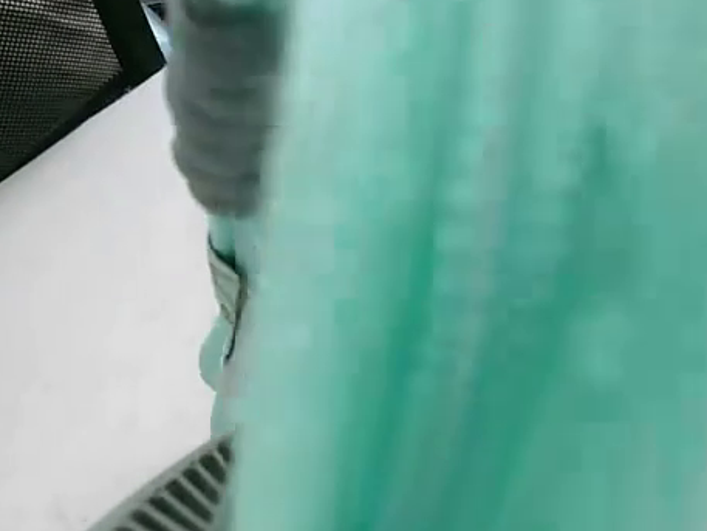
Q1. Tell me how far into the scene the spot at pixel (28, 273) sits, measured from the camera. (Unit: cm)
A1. 37.6

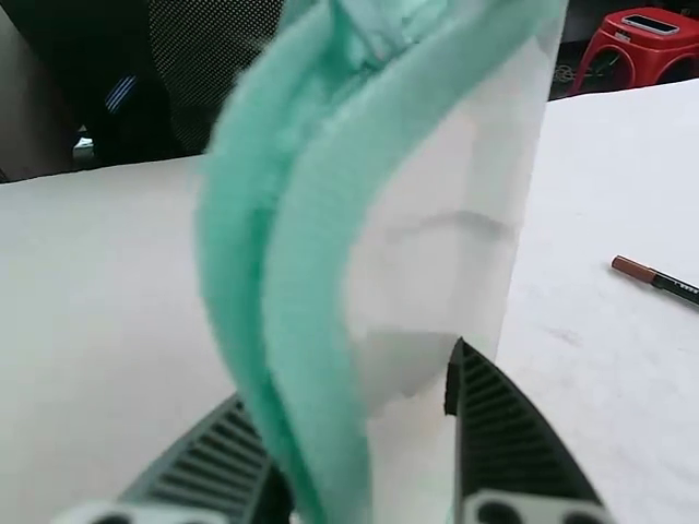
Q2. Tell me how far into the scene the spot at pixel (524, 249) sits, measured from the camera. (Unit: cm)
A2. 34.9

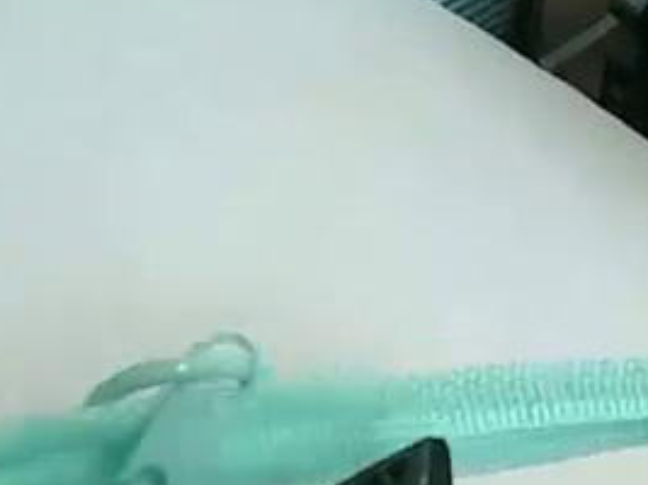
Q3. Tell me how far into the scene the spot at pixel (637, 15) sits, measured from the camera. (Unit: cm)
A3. 74.1

